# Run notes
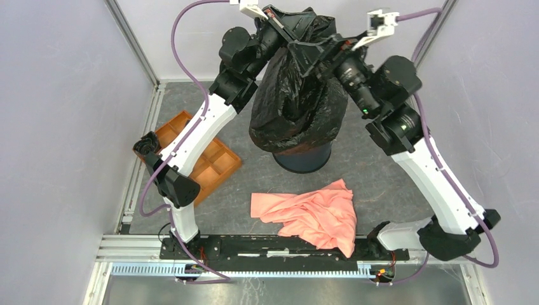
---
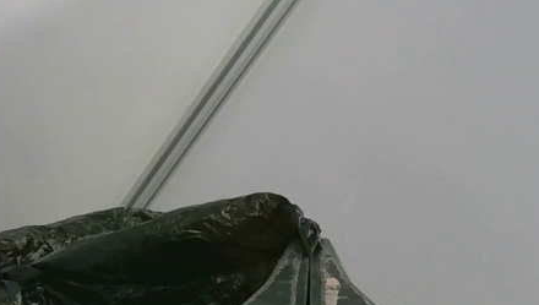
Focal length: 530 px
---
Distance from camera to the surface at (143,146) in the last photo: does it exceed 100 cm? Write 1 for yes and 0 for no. 0
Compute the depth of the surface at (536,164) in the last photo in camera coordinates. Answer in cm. 59.0
